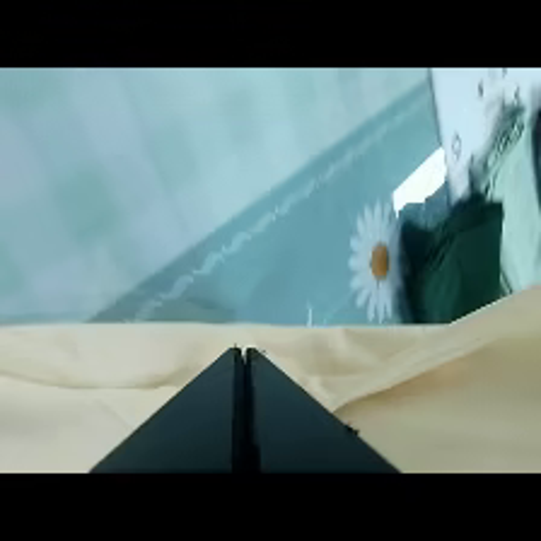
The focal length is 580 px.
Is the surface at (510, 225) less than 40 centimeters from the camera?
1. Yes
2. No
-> 2.
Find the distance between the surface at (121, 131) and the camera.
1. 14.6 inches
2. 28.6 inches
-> 1.
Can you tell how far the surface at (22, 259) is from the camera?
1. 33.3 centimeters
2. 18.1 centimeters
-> 1.
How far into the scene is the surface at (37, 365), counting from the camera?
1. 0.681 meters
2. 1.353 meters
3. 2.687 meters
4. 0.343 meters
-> 4.
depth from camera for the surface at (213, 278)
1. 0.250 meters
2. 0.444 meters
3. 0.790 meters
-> 2.
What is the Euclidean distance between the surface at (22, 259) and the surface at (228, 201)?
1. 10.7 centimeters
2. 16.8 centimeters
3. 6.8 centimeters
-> 2.
